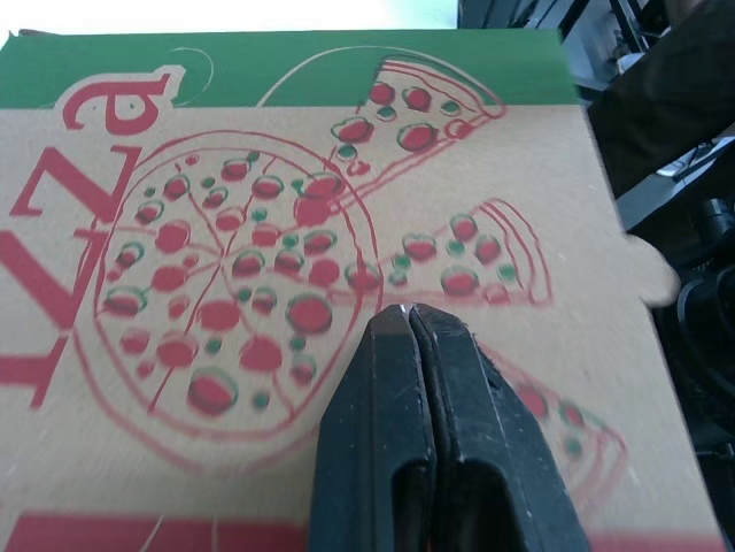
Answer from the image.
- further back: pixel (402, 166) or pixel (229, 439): Pixel (402, 166)
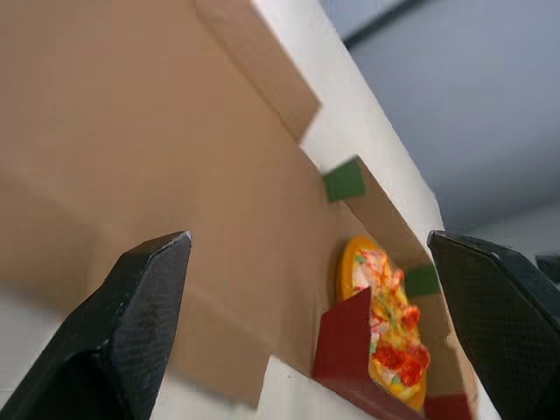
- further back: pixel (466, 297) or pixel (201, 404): Pixel (201, 404)
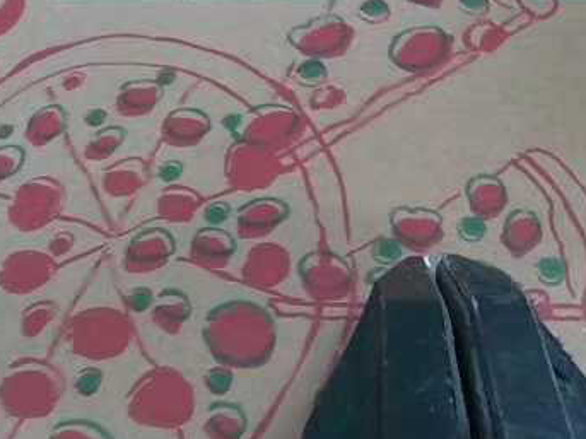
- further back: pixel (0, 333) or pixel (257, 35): Pixel (257, 35)
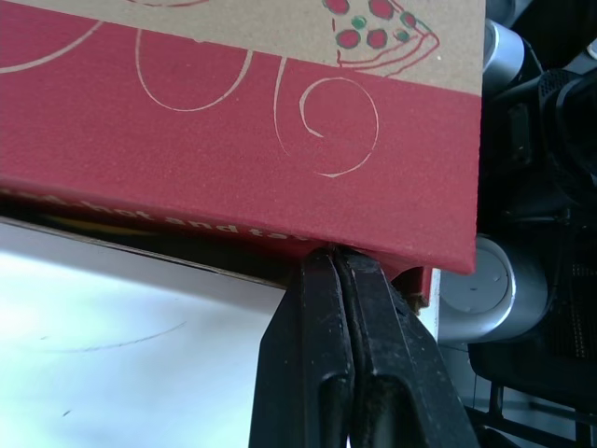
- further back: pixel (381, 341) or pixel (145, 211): Pixel (145, 211)
